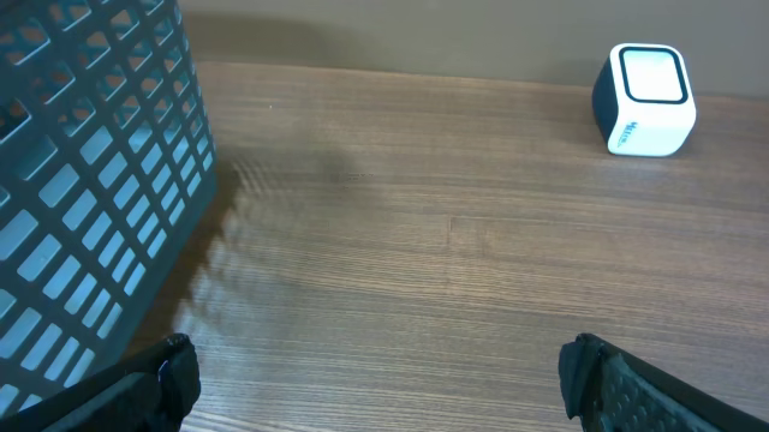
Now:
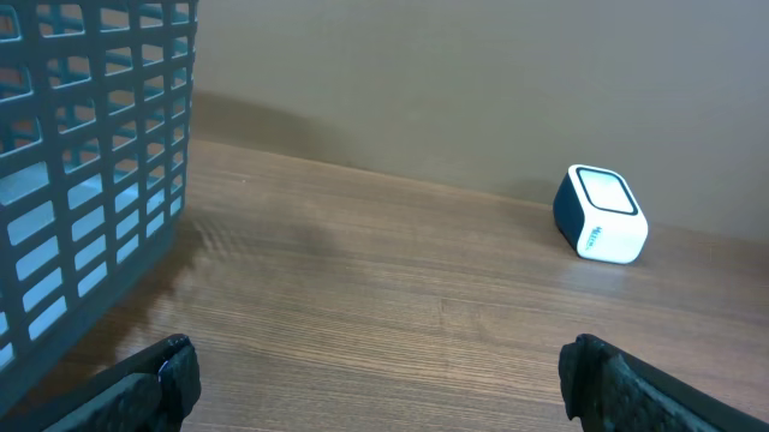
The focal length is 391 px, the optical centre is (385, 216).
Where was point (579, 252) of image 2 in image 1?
[610, 149]
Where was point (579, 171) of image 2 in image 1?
[624, 52]
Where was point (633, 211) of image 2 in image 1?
[682, 98]
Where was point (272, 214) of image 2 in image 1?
[297, 142]
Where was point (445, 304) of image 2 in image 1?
[454, 222]
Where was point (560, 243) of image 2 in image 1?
[593, 138]
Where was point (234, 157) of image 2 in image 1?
[260, 79]
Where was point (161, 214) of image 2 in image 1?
[197, 174]
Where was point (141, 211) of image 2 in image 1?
[177, 181]
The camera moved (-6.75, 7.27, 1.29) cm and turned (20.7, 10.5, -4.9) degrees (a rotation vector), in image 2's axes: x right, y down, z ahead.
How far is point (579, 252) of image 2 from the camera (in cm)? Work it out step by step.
Same point in image 1: (610, 149)
Lens distortion: small
Without the rotation = (610, 149) rotated by (-20.7, -10.5, 4.9) degrees = (523, 307)
Parallax in x = 523 - 579 = -56 px
Pixels from centre = 523 - 385 = 138 px
Depth = (focal length * move right - pixels from centre * move ahead) / parallax = (391 * (-6.75) - 138 * 1.29) / (-56) = (-2639.25 - 178.02) / (-56) = -2817.27 / (-56) = 50.3 cm
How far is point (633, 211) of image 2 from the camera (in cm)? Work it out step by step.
Same point in image 1: (682, 98)
Lens distortion: small
Without the rotation = (682, 98) rotated by (-20.7, -10.5, 4.9) degrees = (577, 267)
Parallax in x = 577 - 633 = -56 px
Pixels from centre = 577 - 385 = 192 px
Depth = (focal length * move right - pixels from centre * move ahead) / parallax = (391 * (-6.75) - 192 * 1.29) / (-56) = (-2639.25 - 247.68) / (-56) = -2886.93 / (-56) = 51.6 cm
